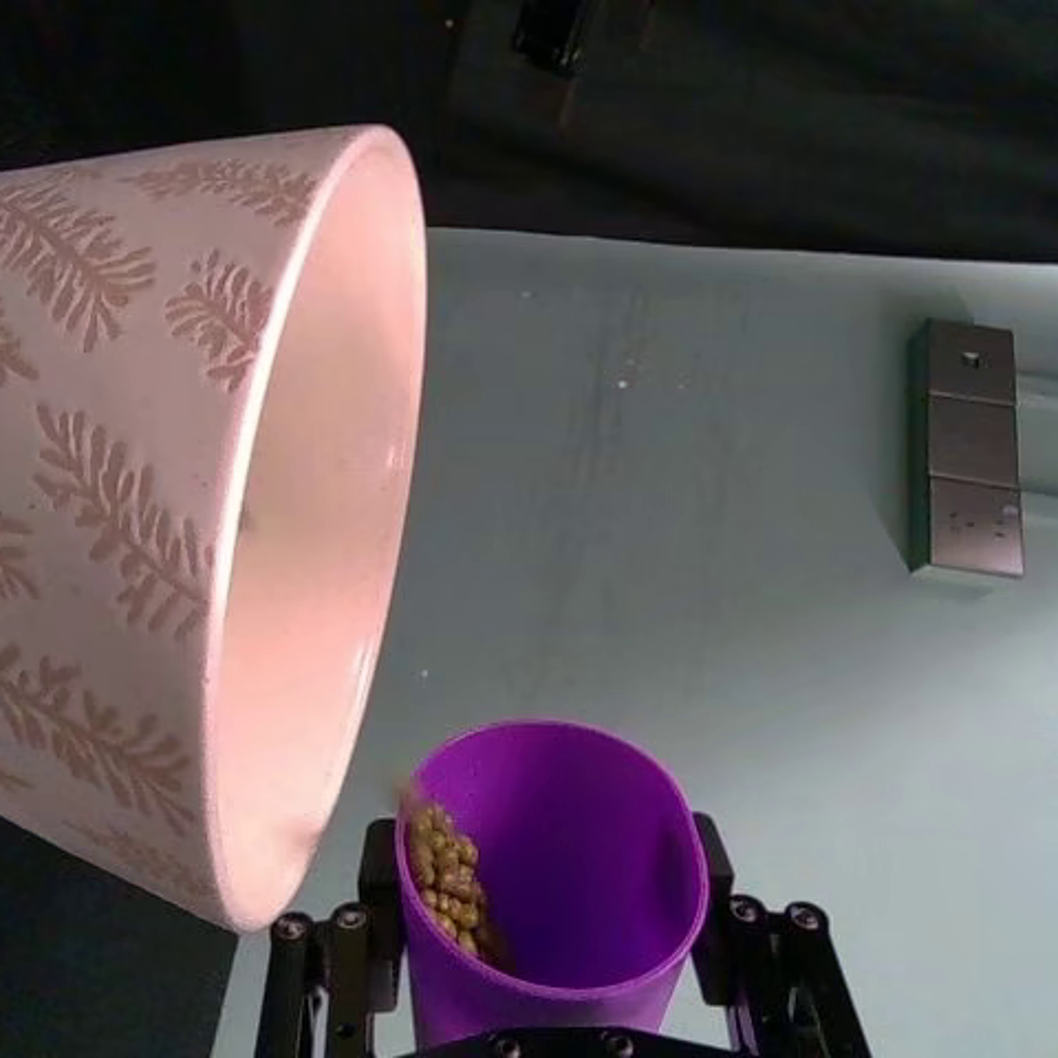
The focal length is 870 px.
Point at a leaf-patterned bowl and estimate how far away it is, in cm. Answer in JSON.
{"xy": [95, 402], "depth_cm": 9.1}
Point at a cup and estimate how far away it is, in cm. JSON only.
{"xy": [580, 825], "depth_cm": 15.9}
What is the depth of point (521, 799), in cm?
16.0
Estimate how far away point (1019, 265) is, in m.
0.907
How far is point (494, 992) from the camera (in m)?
0.121
